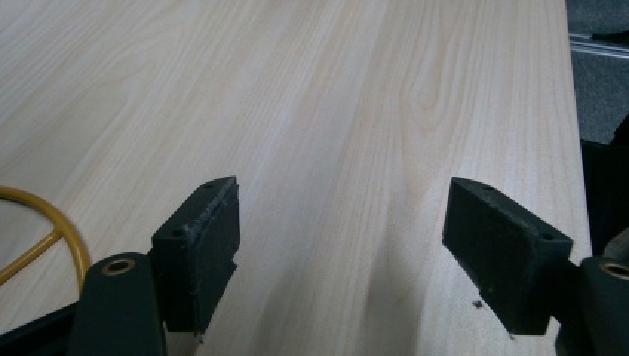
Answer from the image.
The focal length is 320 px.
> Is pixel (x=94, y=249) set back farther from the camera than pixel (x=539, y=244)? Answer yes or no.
yes
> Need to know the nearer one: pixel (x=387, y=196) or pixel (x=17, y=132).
pixel (x=387, y=196)
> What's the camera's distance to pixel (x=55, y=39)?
21.1 cm
